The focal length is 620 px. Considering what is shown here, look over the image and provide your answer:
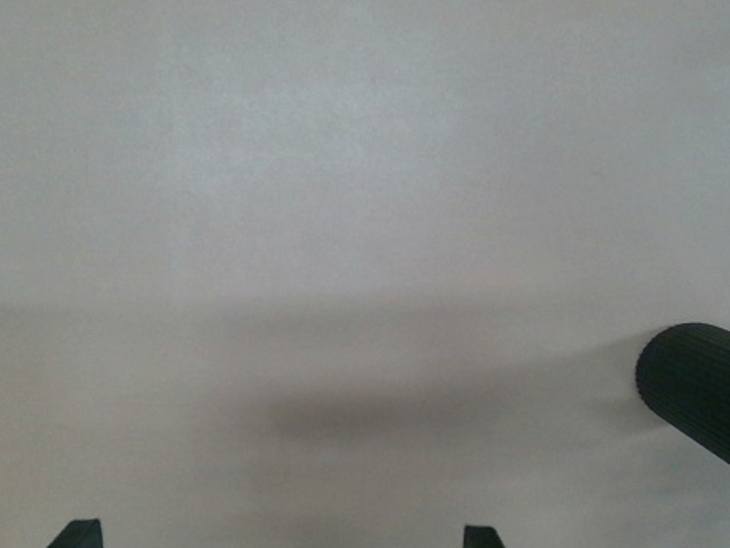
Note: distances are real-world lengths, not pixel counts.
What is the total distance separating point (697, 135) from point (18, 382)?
641mm

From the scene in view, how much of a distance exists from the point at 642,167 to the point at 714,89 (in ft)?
0.279

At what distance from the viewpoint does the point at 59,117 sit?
51.4 cm

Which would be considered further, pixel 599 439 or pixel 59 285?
pixel 599 439

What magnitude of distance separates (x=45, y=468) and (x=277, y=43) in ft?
1.443

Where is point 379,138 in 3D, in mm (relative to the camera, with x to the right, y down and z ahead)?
(11, -114, 532)

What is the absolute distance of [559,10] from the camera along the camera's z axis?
527 mm

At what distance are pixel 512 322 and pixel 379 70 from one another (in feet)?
0.812

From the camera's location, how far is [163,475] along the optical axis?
1.826ft

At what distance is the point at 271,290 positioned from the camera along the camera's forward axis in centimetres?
54.2

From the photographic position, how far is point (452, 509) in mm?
577

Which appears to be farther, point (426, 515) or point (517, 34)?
point (426, 515)

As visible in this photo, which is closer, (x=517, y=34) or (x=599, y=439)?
(x=517, y=34)

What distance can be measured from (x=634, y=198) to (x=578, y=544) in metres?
0.330

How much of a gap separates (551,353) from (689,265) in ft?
0.469

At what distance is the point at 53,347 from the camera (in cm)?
53.6

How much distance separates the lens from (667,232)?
1.822 ft

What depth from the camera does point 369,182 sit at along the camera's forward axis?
0.536m

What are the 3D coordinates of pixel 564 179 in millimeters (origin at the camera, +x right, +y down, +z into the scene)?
(171, -80, 545)

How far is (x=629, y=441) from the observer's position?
579 millimetres

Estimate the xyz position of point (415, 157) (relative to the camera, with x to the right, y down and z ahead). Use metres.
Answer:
(0.042, -0.099, 0.535)
